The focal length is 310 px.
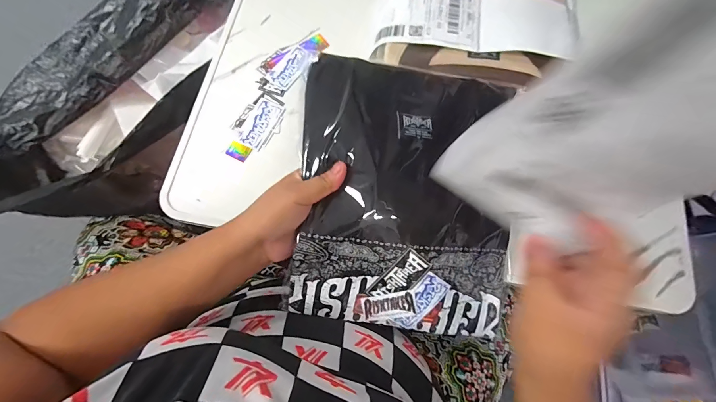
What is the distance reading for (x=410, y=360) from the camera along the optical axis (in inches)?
12.77

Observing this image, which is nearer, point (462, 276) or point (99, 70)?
point (462, 276)

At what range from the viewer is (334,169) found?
0.279 m

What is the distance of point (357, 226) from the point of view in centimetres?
28.3

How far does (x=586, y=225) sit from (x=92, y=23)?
24.37 inches

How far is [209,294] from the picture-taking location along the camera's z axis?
26.5cm

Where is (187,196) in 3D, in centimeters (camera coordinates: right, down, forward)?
(-19.2, -0.5, 35.1)

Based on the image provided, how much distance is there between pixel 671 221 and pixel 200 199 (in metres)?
0.541

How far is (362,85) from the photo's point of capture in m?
0.295

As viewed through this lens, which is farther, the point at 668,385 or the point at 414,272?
the point at 668,385

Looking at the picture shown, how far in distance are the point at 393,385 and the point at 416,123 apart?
24.4 centimetres

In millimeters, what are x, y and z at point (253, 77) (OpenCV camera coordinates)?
(-133, -156, 398)

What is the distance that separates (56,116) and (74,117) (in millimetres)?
18

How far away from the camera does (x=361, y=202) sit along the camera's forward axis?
11.19 inches

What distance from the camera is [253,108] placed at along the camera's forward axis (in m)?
0.385

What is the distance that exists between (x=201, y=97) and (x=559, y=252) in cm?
40.6

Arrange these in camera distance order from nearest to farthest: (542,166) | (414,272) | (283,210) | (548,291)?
(542,166), (548,291), (283,210), (414,272)

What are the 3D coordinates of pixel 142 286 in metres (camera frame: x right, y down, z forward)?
(-0.175, 0.069, 0.254)

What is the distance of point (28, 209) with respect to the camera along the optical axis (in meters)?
0.396

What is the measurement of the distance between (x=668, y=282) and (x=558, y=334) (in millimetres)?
261

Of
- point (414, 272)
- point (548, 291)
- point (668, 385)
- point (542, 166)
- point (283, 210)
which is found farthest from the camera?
point (668, 385)

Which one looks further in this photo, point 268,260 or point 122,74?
point 122,74

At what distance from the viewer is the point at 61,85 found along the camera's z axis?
0.434m
